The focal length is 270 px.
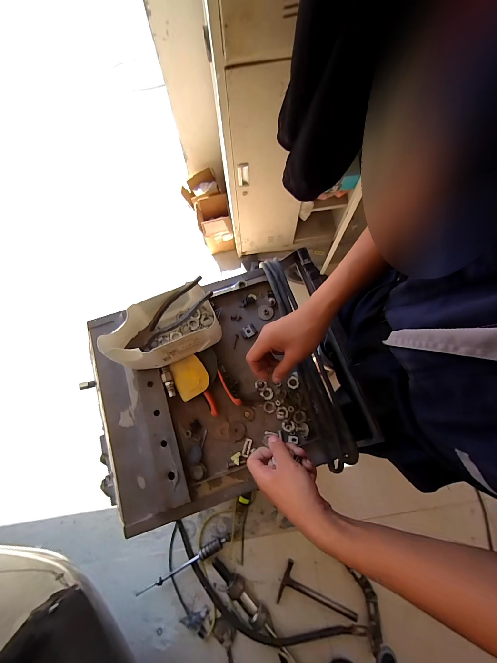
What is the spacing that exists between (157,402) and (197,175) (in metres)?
1.452

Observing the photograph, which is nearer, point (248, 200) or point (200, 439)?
point (200, 439)

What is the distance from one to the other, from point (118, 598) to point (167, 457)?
45.86 inches

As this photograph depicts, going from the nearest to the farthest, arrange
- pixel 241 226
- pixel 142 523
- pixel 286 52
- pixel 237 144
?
pixel 142 523 < pixel 286 52 < pixel 237 144 < pixel 241 226

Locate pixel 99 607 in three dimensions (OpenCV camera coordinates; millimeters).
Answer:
(-469, 872, 849)

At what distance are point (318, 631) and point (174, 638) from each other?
0.582 m

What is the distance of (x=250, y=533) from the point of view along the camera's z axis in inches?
47.28

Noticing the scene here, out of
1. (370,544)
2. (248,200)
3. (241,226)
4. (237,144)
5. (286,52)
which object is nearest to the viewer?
(370,544)

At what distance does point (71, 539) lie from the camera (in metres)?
1.222

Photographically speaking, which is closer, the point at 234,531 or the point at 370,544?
the point at 370,544

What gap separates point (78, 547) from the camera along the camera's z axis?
1210mm

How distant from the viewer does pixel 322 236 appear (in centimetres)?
156.1

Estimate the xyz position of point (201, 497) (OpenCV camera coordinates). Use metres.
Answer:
(-0.077, 0.270, 0.440)

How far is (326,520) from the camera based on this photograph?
298 millimetres

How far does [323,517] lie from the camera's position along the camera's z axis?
30.0cm

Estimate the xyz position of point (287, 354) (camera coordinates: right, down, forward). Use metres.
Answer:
(0.053, 0.031, 0.365)

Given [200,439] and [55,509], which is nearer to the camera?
[200,439]

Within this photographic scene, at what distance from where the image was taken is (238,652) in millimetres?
1081

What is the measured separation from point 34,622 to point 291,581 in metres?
0.896

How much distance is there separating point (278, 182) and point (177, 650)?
1.942 metres

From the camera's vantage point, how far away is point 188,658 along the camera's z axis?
1074 mm

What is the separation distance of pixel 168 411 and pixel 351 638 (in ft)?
4.530

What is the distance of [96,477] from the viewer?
1347 millimetres
